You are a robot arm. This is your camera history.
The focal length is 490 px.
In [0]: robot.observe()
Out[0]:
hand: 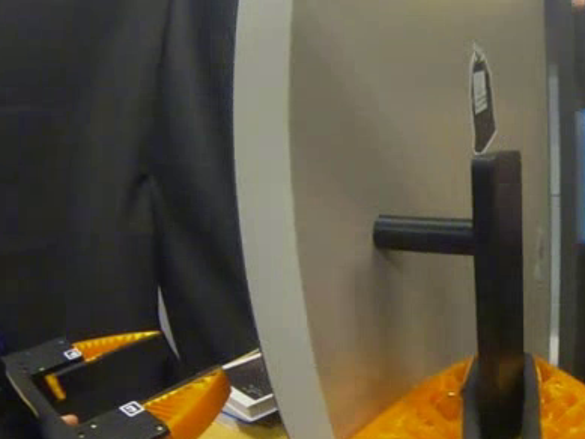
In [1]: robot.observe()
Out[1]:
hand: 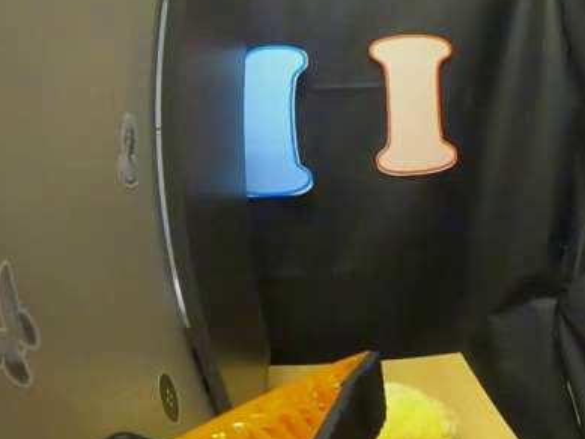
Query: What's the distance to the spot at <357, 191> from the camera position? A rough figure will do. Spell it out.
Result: Eight hundred sixty-nine millimetres.
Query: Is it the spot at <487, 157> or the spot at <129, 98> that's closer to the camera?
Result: The spot at <129, 98>.
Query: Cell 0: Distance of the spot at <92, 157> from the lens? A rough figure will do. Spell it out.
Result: One thousand three hundred sixty-seven millimetres.
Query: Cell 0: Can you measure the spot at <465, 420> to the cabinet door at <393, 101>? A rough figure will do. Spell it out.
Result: Ninety-seven millimetres.
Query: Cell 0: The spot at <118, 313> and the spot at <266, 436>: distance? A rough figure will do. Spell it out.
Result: Seven hundred sixty-one millimetres.
